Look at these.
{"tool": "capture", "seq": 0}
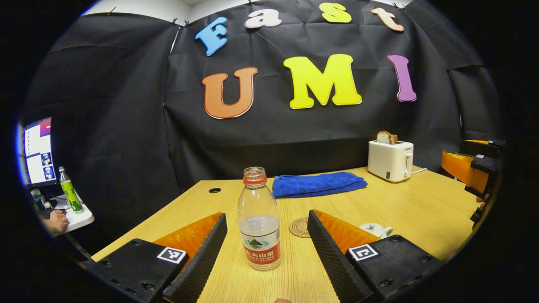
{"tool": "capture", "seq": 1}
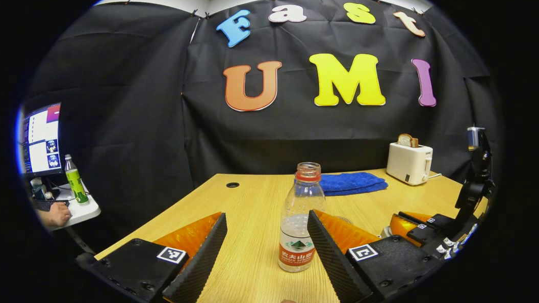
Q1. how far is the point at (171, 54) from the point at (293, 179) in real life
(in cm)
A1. 93.8

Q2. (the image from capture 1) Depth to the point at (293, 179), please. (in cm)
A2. 64.0

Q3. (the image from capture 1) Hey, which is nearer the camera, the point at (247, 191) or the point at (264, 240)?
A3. point at (264, 240)

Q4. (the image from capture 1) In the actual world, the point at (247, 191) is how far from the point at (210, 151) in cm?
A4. 35.7

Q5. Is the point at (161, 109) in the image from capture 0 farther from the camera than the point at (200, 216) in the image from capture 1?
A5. Yep.

